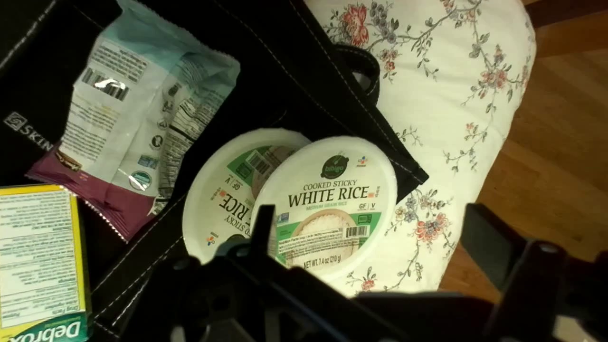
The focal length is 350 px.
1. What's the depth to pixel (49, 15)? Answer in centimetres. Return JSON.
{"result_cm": 21.3}
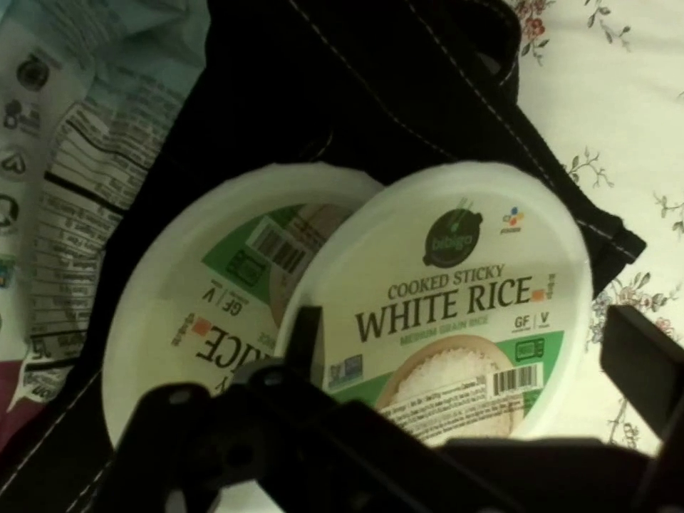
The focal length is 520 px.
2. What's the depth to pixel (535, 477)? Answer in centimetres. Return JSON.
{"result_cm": 8.6}
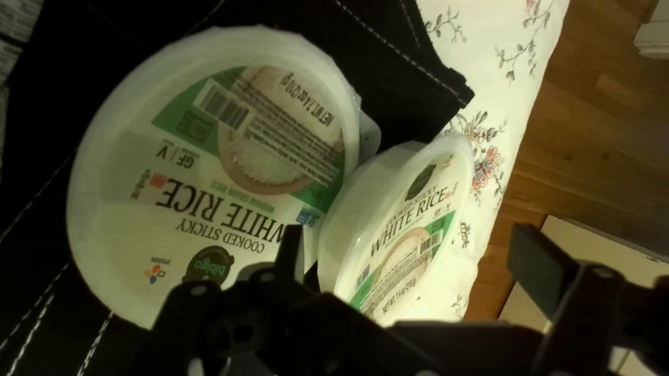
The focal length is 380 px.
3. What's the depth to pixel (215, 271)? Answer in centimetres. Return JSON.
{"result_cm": 17.2}
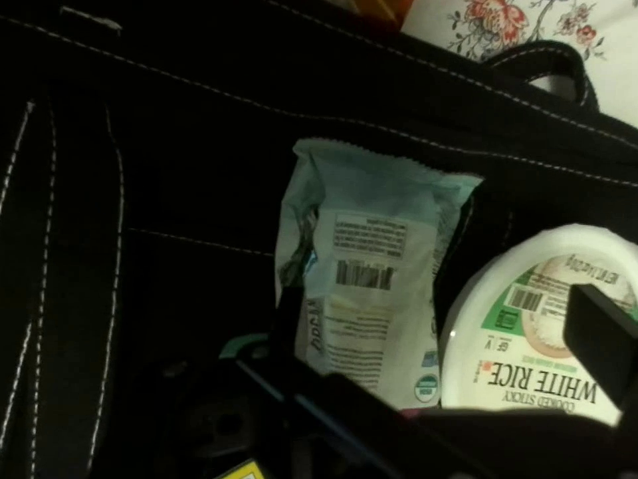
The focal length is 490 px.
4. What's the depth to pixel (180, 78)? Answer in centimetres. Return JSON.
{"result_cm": 23.2}
